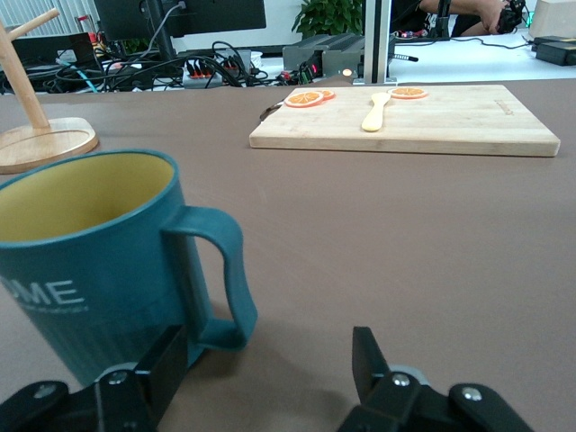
Query: The rectangular wooden cutting board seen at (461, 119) — how far ahead of the fingertips along the approach axis? Answer in a sentence.
Result: Only counting the approach direction, the rectangular wooden cutting board is forward of the fingertip plane by 26.5 centimetres.
Query: Give me the side offset to the rectangular wooden cutting board, measured from the fingertips. Answer in a sentence.
Result: The horizontal offset in the image from the tool tip to the rectangular wooden cutting board is 21.3 centimetres right.
Query: How far would my fingertips travel in a straight line to get to the dark teal cup? Answer in a sentence.
Result: The distance from the fingertips to the dark teal cup is 8.4 centimetres.
